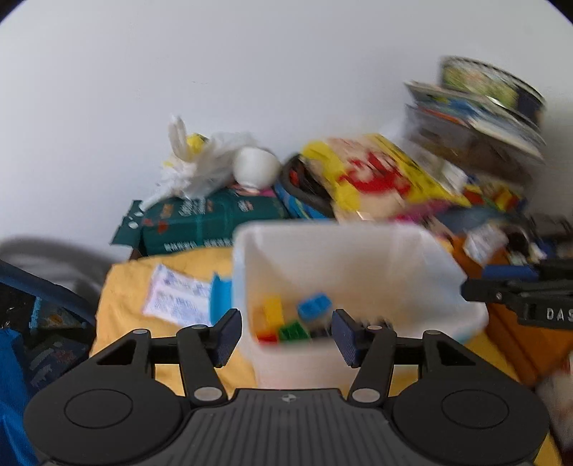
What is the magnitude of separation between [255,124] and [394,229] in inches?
14.49

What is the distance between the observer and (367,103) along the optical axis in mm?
526

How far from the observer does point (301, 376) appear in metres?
0.240

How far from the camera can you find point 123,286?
34.5cm

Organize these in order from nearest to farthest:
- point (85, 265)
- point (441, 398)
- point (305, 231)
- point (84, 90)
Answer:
point (441, 398), point (305, 231), point (84, 90), point (85, 265)

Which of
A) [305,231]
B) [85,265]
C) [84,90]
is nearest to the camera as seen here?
[305,231]

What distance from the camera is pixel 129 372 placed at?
0.204 feet

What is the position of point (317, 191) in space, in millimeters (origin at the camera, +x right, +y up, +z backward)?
(58, 113, -471)

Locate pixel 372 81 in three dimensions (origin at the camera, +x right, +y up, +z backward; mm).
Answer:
(200, 394, -493)

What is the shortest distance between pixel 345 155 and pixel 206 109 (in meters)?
0.299

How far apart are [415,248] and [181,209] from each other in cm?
38.6

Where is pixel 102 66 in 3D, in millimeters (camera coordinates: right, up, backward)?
(-397, 407, -366)

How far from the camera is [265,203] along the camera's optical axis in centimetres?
47.7

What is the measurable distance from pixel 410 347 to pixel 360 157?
0.395 meters

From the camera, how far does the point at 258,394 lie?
0.197 ft

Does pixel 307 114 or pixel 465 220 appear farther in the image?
pixel 307 114

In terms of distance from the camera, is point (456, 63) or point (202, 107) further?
point (202, 107)

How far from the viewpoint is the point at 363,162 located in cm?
40.9

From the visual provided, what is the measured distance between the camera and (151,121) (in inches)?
18.25

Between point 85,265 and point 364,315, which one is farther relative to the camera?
point 85,265

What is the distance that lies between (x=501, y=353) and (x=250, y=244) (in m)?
0.429

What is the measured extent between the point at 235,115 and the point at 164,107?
0.155 metres

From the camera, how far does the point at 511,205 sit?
1.420 feet
